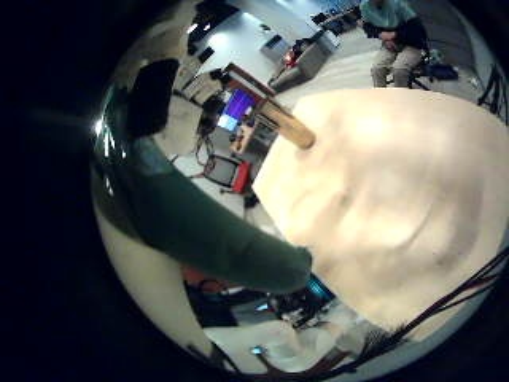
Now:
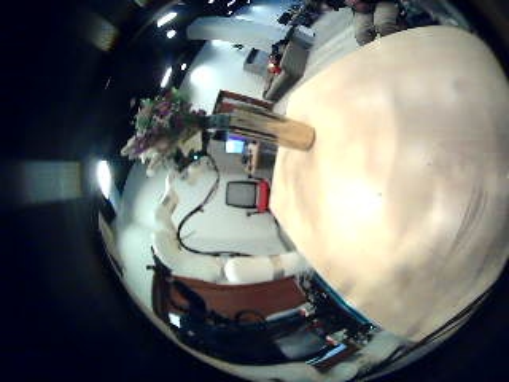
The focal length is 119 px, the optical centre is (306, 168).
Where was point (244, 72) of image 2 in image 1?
[259, 54]
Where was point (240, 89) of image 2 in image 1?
[250, 69]
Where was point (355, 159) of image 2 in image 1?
[338, 165]
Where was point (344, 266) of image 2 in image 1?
[314, 238]
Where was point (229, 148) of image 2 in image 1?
[221, 123]
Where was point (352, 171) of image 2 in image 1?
[334, 172]
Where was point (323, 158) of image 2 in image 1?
[316, 158]
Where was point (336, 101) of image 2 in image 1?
[338, 121]
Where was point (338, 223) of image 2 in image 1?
[315, 205]
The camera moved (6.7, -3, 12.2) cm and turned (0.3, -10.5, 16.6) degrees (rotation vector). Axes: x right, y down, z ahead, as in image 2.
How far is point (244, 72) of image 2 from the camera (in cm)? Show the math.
Same point in image 1: (259, 54)
Lens distortion: too large to triangulate
Depth ≈ 314.6 cm
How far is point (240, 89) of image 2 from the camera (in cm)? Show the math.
Same point in image 1: (250, 69)
Lens distortion: too large to triangulate
Depth ≈ 328.4 cm
